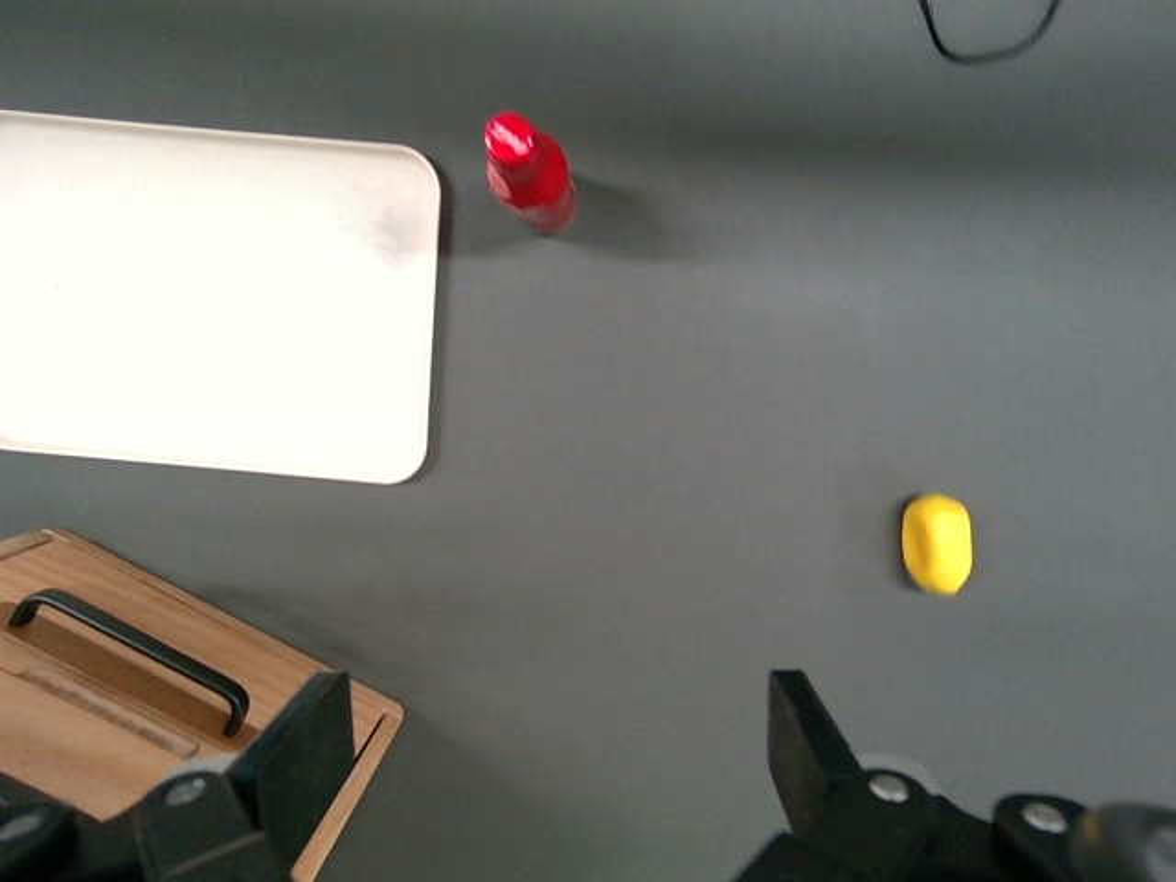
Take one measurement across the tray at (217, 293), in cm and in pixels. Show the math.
True span ≈ 26.8 cm
Opposite edges: (197, 465), (226, 134)
Apparent span = √((226 − 197)² + (465 − 134)²) = 332 px
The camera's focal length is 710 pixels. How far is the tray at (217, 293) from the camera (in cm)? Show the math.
Distance from the camera = focal length × true span ÷ apparent span = 710 × 26.8 ÷ 332 = 57.3 cm
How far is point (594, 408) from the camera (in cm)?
58.3
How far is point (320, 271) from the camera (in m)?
0.57
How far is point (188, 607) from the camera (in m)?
0.59
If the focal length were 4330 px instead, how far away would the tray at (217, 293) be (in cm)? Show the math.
Distance from the camera = focal length × true span ÷ apparent span = 4330 × 26.8 ÷ 332 = 349.5 cm
